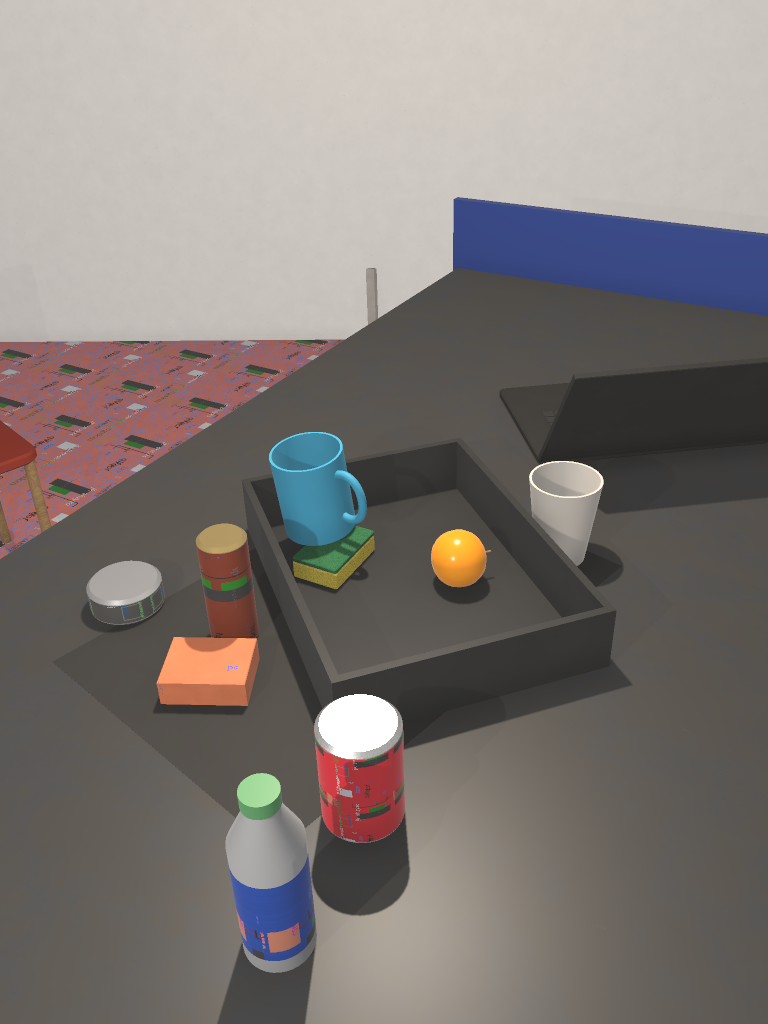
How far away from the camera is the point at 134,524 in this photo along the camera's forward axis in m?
1.253

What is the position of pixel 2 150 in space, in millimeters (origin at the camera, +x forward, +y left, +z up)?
(3805, 1535, 1455)

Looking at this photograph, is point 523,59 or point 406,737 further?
point 523,59

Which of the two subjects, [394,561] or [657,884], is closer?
[657,884]

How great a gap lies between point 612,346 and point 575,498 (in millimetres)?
727

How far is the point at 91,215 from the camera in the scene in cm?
392.9

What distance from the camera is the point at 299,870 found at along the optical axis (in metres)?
0.672

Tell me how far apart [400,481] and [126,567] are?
1.233ft

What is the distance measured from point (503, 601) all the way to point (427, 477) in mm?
255

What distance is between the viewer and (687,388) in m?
1.213

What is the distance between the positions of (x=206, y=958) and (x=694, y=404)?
2.965 feet

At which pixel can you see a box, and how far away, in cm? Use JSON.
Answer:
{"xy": [209, 671], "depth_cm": 96.0}

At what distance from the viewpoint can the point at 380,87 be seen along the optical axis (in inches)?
142.22

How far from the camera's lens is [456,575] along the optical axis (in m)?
1.076

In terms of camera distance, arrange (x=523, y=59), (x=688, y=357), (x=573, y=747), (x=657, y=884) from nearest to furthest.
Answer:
1. (x=657, y=884)
2. (x=573, y=747)
3. (x=688, y=357)
4. (x=523, y=59)

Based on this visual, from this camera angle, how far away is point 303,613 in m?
0.963

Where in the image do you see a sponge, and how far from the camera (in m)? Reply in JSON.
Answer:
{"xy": [334, 558], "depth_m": 1.118}

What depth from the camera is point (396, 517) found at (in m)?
1.244

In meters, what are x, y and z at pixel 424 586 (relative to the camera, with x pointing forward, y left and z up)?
(1.116, -0.048, -0.088)
